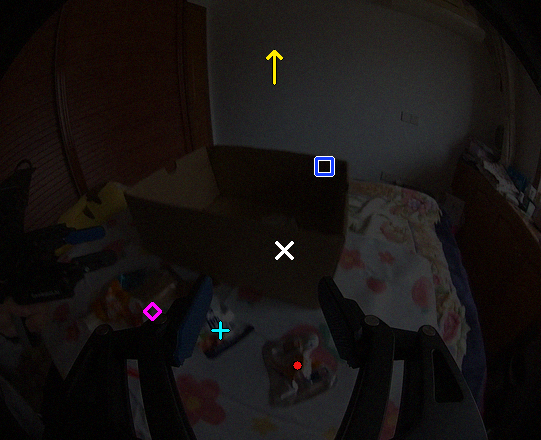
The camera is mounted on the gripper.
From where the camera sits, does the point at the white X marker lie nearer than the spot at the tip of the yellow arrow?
yes
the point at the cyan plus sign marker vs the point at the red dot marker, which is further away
My answer is the point at the cyan plus sign marker.
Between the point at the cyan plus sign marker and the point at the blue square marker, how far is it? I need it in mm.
Around 320 mm, point to point.
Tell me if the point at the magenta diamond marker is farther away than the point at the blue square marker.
no
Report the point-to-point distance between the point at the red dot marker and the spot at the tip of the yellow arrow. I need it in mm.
~2092 mm
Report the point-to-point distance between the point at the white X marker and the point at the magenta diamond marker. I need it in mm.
About 176 mm apart.
